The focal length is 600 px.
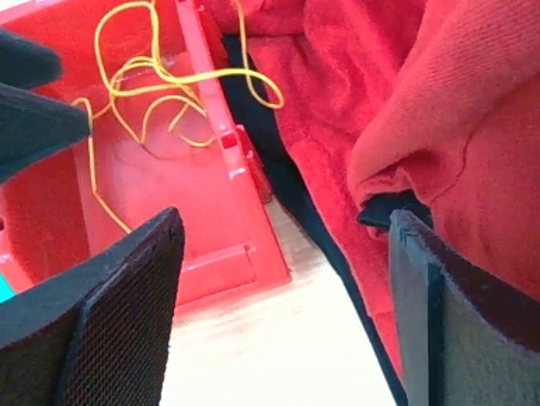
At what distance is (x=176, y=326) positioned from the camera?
1.094ft

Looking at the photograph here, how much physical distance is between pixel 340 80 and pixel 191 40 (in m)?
0.09

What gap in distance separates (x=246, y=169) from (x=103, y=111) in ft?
0.50

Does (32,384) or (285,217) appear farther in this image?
(285,217)

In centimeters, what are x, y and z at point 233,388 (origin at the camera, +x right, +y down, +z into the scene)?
(-1.8, 9.3, 31.7)

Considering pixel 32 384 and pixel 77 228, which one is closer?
pixel 32 384

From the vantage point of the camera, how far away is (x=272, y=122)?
33.3cm

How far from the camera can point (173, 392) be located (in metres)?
0.32

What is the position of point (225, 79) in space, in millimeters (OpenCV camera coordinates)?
(-25, -70, 337)

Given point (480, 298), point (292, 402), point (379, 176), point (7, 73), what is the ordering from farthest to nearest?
point (292, 402), point (7, 73), point (379, 176), point (480, 298)

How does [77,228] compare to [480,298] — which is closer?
[480,298]

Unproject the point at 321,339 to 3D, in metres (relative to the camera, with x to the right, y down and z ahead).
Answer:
(0.027, 0.069, 0.314)

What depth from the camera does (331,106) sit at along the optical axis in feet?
1.11

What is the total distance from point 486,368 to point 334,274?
9.99 inches

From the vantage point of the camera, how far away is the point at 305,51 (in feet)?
1.17

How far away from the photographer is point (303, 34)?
1.166 feet

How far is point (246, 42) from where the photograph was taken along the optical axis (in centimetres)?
32.8

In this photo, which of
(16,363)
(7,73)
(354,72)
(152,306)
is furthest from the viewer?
(354,72)

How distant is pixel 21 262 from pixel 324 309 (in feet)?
0.48

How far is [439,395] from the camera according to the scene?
0.09 meters

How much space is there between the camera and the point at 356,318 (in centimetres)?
31.3

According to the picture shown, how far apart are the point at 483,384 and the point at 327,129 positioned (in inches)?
10.40

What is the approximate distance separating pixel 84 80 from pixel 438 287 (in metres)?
0.33
